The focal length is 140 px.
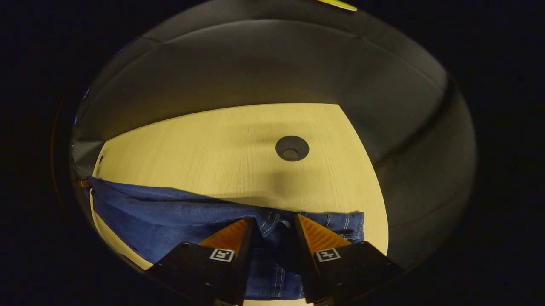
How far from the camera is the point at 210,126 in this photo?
23.3 centimetres

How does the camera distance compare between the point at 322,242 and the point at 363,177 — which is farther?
the point at 363,177

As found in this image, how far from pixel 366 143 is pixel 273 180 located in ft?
1.020

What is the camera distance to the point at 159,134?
233mm

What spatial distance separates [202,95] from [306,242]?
0.984ft

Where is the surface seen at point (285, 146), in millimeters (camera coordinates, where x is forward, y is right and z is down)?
(199, 17, -16)

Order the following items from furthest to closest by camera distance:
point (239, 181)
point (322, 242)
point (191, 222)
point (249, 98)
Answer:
1. point (249, 98)
2. point (239, 181)
3. point (191, 222)
4. point (322, 242)

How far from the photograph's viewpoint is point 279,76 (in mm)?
196

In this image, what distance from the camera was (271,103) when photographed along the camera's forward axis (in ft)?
0.860

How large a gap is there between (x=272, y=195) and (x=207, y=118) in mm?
213

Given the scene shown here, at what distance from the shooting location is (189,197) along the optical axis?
0.153m

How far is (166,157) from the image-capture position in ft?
0.631

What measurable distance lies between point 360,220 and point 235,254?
13.7cm

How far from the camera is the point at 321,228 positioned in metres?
0.098

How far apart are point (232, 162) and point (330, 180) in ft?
0.447

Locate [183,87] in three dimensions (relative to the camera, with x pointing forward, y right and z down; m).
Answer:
(0.188, -0.172, -0.149)

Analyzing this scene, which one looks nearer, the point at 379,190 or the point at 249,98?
the point at 379,190

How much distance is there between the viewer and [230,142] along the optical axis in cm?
20.8

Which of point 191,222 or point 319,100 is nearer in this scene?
point 191,222

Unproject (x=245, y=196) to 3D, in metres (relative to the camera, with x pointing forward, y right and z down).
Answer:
(0.156, -0.034, 0.056)

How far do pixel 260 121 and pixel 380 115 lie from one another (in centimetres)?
27.8

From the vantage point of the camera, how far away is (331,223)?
0.123 meters

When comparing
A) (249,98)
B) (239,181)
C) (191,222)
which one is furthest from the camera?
(249,98)
